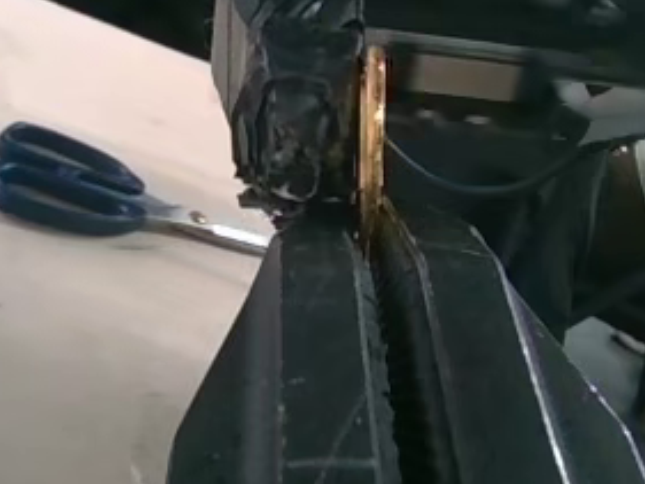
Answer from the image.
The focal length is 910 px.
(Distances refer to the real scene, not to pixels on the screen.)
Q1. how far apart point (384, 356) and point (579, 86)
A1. around 4 inches

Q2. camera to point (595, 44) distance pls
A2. around 6 inches

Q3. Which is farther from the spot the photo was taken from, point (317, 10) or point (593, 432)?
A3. point (317, 10)

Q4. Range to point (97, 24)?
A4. around 27 inches

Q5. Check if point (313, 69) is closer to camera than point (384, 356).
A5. no

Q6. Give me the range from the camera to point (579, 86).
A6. around 6 inches

